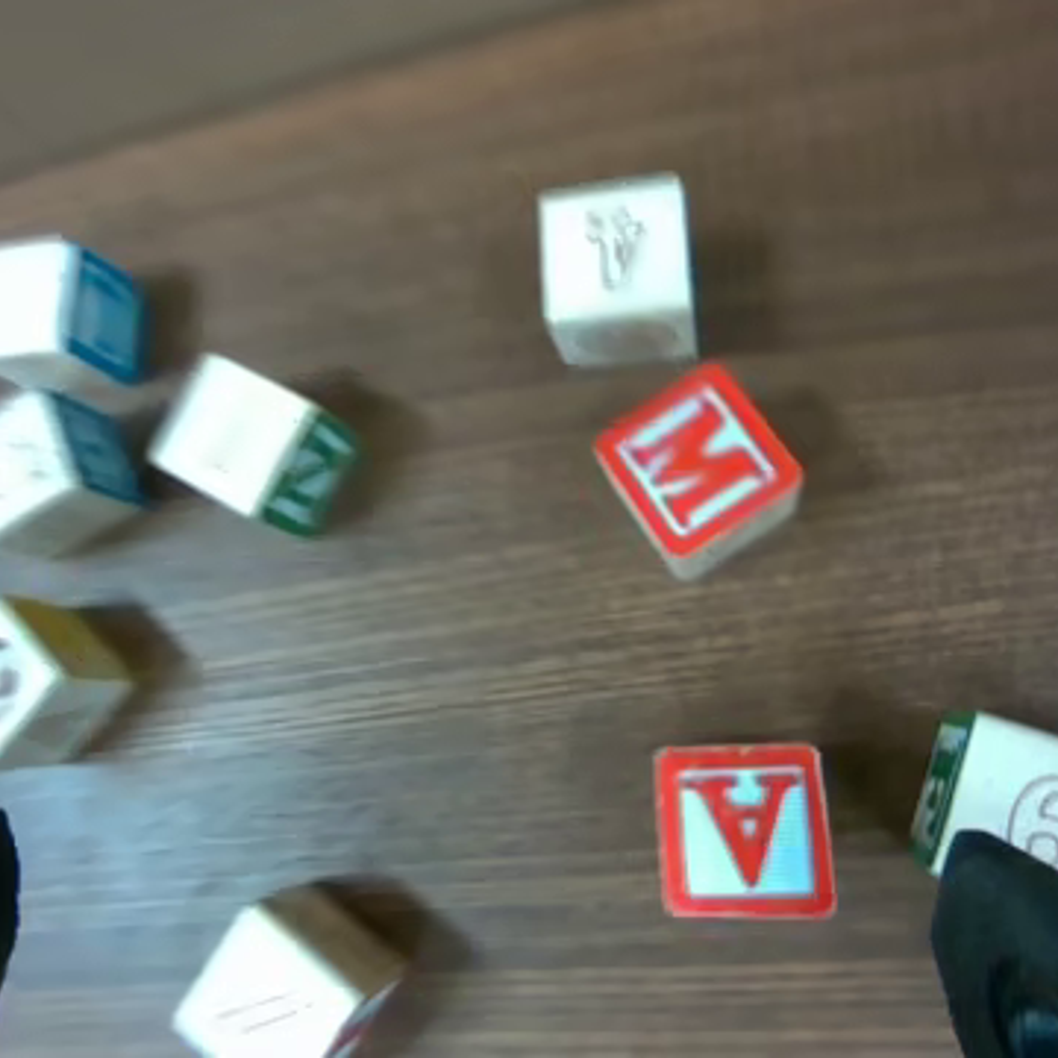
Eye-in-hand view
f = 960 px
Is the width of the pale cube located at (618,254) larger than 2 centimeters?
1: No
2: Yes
2: Yes
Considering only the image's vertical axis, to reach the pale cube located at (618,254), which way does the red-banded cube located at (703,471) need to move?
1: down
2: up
2: up
